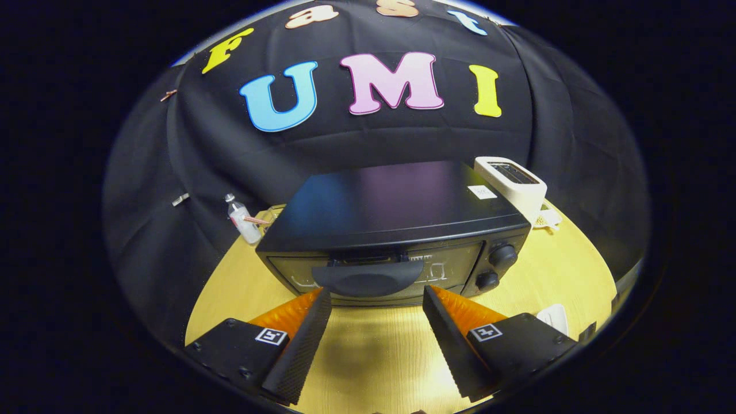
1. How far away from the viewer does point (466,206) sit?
Roughly 19.6cm
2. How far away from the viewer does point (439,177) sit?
Roughly 26.9cm
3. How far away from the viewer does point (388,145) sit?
Roughly 65.9cm
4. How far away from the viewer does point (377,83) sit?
Roughly 51.5cm
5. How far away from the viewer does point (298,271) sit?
Roughly 19.5cm
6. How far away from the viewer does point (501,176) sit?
Roughly 32.8cm
